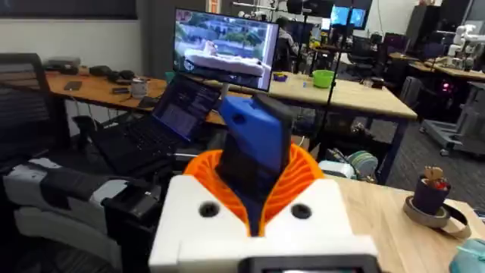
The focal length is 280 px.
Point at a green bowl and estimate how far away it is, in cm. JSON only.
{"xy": [322, 75], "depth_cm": 259.6}
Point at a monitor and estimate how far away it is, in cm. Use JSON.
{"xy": [224, 45], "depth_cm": 156.8}
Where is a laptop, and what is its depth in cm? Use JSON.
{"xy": [142, 141], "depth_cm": 94.3}
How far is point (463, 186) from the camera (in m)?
2.544
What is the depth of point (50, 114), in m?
1.649
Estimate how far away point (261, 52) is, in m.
1.492
